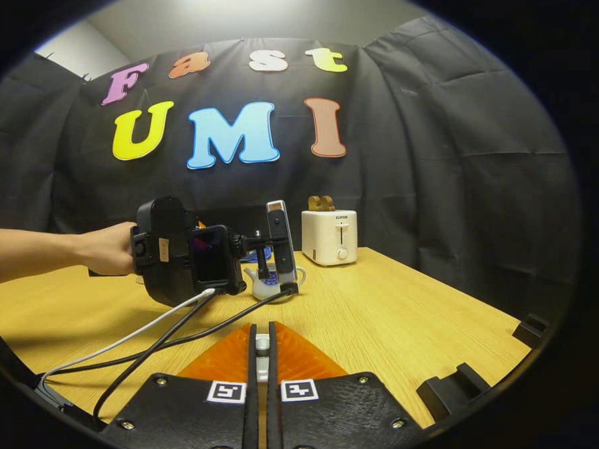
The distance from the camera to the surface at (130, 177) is 64.4 centimetres.
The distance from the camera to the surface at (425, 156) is 69.1 centimetres.
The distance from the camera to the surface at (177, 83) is 67.7 centimetres.
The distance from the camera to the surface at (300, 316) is 30.4 centimetres.
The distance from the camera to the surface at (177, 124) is 68.1 centimetres.
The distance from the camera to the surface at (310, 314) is 31.0 centimetres.
